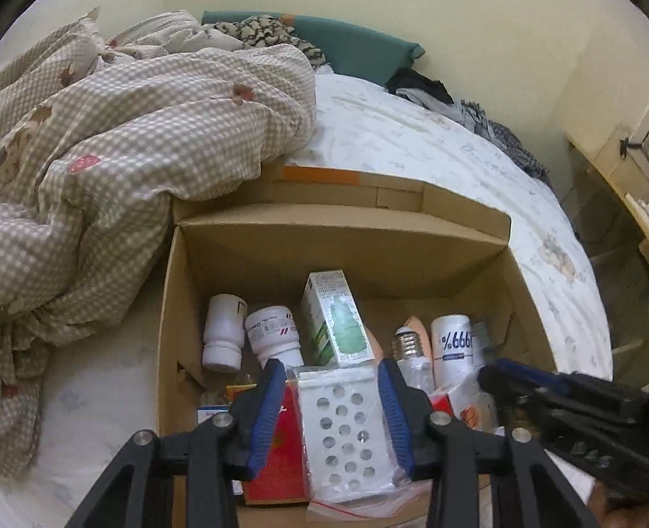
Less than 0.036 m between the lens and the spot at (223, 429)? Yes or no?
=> No
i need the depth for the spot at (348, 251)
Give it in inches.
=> 8.1
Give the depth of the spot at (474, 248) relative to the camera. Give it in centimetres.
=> 22.3
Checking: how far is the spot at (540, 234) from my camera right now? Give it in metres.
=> 0.442
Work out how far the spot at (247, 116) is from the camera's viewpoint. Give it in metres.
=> 0.205
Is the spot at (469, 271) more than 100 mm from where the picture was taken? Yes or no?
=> Yes
